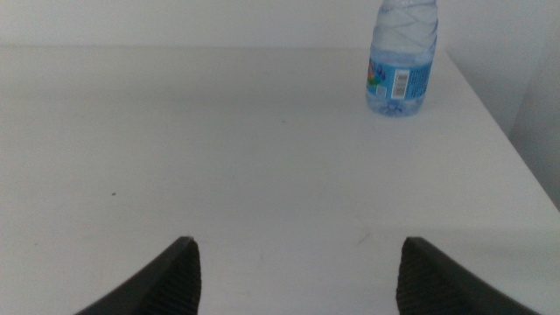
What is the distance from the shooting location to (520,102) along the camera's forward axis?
2.127ft

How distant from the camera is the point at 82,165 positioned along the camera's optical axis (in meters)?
0.382

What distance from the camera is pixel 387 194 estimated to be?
0.341 meters

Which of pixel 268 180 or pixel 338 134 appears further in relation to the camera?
pixel 338 134

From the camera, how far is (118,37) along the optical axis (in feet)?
2.063

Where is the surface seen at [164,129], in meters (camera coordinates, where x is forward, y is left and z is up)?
(0.432, 0.125, 0.030)

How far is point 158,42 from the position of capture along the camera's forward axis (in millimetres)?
631

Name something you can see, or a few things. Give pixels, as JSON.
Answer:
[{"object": "water bottle", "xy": [401, 61]}]

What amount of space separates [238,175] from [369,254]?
0.140 m

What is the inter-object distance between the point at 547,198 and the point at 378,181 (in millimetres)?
137

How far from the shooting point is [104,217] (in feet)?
1.068

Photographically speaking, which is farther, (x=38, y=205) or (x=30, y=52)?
(x=30, y=52)

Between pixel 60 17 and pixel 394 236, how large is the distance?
1.969 feet

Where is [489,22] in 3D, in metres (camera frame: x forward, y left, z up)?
(0.576, -0.304, 0.195)

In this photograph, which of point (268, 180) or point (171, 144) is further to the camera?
point (171, 144)

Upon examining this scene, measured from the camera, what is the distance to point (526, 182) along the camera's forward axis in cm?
34.9

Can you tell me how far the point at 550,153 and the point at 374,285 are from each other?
18.04 inches

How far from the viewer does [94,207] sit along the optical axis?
1.100 ft
